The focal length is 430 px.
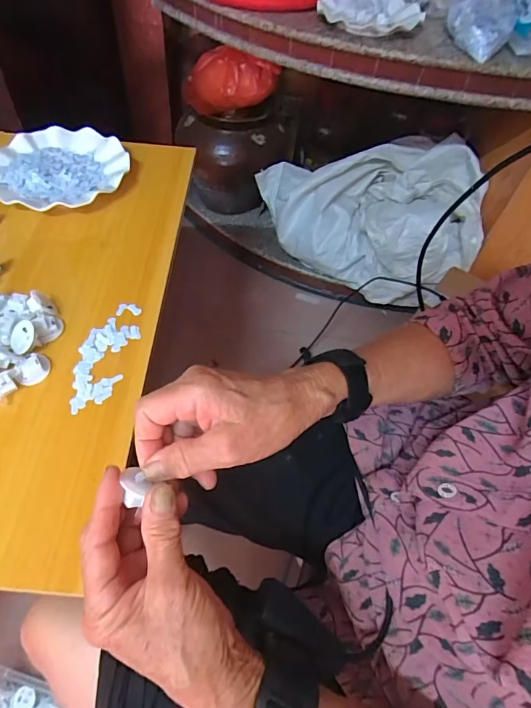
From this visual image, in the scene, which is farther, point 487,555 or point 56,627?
point 56,627

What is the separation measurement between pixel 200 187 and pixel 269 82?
0.980ft

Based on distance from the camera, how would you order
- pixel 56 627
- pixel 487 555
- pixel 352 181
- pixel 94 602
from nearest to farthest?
pixel 94 602 → pixel 487 555 → pixel 56 627 → pixel 352 181

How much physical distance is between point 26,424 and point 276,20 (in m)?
0.79

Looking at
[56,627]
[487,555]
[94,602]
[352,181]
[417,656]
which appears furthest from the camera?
[352,181]

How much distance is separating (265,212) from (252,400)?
106.0 cm

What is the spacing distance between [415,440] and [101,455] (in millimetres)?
286

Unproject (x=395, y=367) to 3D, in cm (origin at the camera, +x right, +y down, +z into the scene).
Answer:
(10.3, 0.9, 35.4)

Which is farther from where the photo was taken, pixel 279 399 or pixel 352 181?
pixel 352 181

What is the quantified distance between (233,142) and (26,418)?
91.0cm

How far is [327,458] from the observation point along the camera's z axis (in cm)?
41.5

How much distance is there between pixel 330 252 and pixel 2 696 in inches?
39.16

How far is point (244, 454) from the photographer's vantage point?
27.4 cm

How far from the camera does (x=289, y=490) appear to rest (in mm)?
420

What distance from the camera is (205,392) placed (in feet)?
0.89

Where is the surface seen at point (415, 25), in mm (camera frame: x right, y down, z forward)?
(248, -551, 711)

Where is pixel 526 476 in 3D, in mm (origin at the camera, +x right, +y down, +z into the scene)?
(172, 80, 300)

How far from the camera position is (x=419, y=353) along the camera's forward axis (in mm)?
364

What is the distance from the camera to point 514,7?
0.68 m

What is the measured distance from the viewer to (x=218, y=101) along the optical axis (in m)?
0.98

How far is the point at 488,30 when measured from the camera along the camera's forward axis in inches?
26.78

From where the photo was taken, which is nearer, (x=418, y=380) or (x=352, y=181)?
(x=418, y=380)

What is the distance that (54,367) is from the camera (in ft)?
1.34
